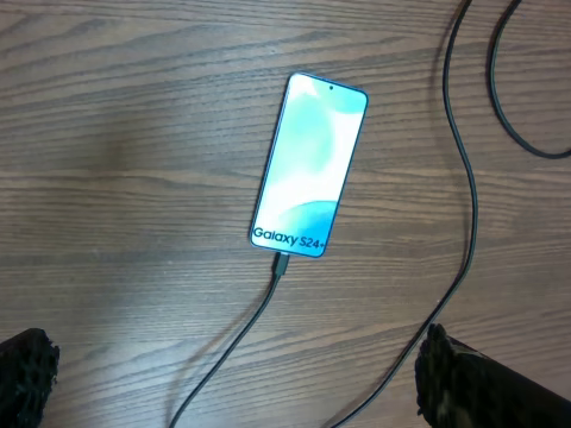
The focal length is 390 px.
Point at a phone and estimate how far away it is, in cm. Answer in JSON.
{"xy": [324, 111], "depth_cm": 34.0}
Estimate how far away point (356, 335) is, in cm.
40.8
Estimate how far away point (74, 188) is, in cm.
32.7
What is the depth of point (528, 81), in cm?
37.8
